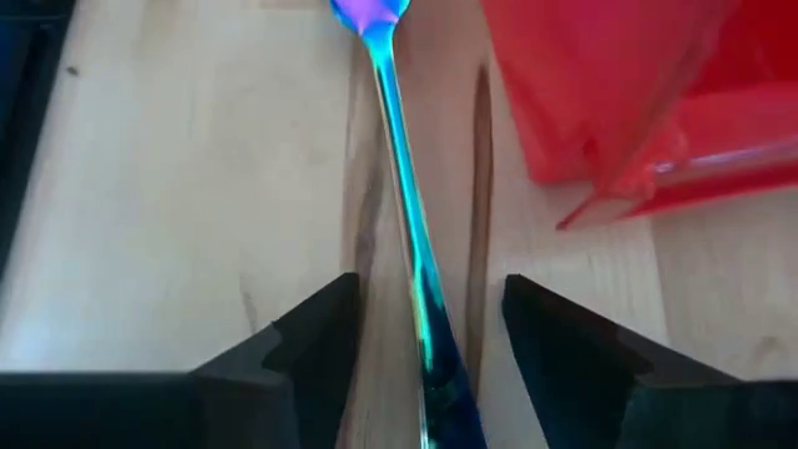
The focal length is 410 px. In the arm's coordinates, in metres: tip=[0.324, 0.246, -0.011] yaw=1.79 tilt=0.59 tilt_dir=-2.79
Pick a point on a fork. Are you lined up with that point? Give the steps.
Fork: at (405, 213)
Where the gripper would land: (436, 291)
Offset right in the image ≈ -0.008 m
Offset up in the image ≈ 0.020 m
Image right, in the arm's axes = (cos(yaw), sin(yaw)) = (cos(1.79), sin(1.79)) = (-0.217, 0.976)
Image up, in the arm's axes = (-sin(yaw), cos(yaw)) = (-0.976, -0.217)
Move = offset right · image right + offset up · image up = -0.008 · (-0.217, 0.976) + 0.020 · (-0.976, -0.217) = (-0.018, -0.012) m
Target = tip + move = (0.324, 0.246) + (-0.018, -0.012) = (0.306, 0.234) m
Distance to move = √((-0.018)² + (-0.012)²) = 0.022 m
Lined up (within 0.02 m)? 0.022 ≥ 0.02, so no
